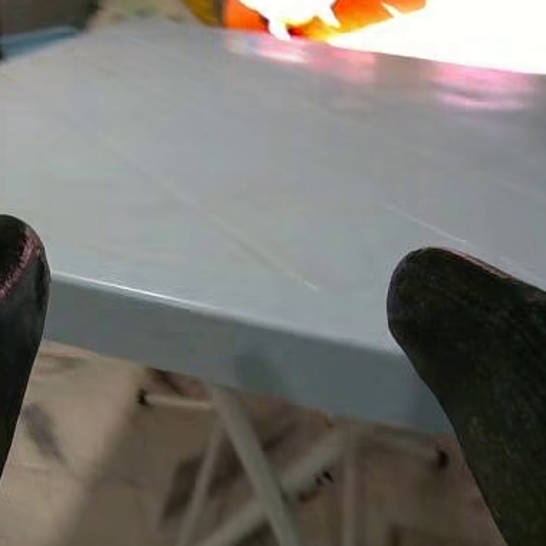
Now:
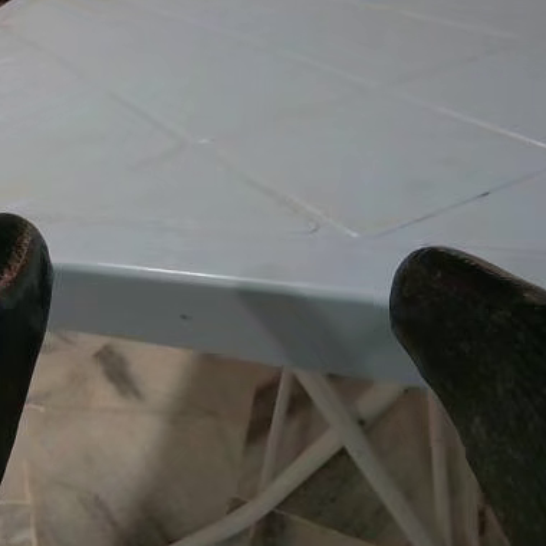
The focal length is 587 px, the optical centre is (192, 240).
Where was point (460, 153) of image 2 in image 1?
[404, 240]
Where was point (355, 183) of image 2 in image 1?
[320, 251]
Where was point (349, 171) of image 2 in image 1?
[315, 241]
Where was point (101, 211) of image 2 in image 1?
[103, 243]
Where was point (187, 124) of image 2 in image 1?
[179, 185]
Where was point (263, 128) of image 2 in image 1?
[244, 198]
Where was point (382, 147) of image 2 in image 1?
[342, 227]
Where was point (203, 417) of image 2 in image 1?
[122, 486]
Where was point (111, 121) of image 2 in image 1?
[111, 172]
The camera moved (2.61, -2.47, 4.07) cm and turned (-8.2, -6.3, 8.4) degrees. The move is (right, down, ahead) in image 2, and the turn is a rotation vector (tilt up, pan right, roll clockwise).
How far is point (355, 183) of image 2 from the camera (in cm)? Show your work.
Match in image 1: (320, 251)
Lens distortion: small
With the camera's turn undone = (320, 251) rotated by (8.2, 6.3, -8.4) degrees = (385, 141)
Shift in y = 141 - 183 = -42 px
Pixels from centre = 141 - 240 = -99 px
Depth = (focal length * move down - pixels from centre * move ahead) / shift = (587 * (-2.47) - (-99) * 4.07) / (-42) = (-1449.89 - (-402.93)) / (-42) = -1046.96 / (-42) = 24.9 cm
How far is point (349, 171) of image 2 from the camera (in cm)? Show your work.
Match in image 1: (315, 241)
Lens distortion: small
With the camera's turn undone = (315, 241) rotated by (8.2, 6.3, -8.4) degrees = (379, 132)
Shift in y = 132 - 171 = -39 px
Pixels from centre = 132 - 240 = -108 px
Depth = (focal length * move down - pixels from centre * move ahead) / shift = (587 * (-2.47) - (-108) * 4.07) / (-39) = (-1449.89 - (-439.56)) / (-39) = -1010.33 / (-39) = 25.9 cm
